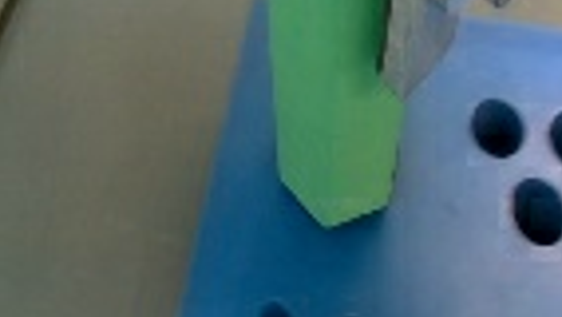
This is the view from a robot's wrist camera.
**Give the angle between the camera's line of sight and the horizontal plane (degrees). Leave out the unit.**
59

